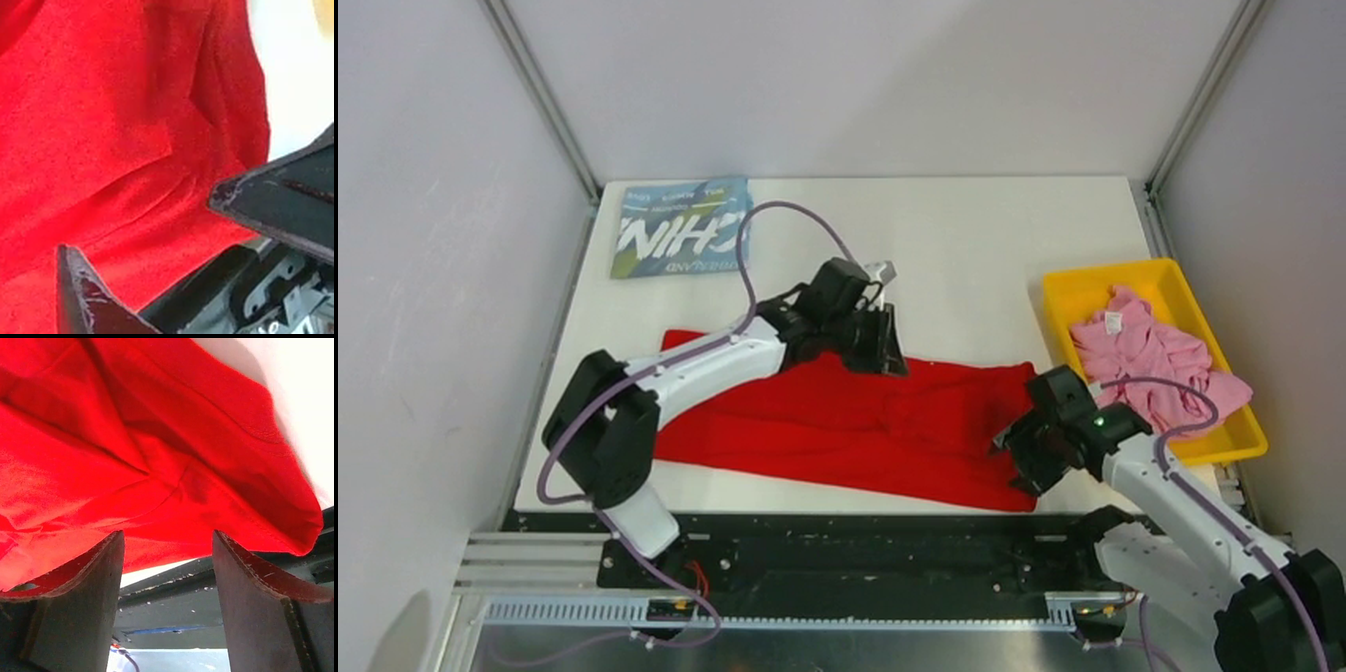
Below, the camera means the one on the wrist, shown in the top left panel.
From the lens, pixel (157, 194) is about 33.9 centimeters away.
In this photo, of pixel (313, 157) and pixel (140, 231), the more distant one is pixel (140, 231).
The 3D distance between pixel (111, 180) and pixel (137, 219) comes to 3.9 centimeters.
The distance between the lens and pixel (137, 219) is 33.3 centimeters.
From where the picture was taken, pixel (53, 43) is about 24.6 centimeters away.
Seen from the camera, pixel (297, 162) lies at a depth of 29.0 centimeters.
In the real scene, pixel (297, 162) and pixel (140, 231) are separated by 9.0 centimeters, point to point.
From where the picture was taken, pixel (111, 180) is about 30.2 centimeters away.
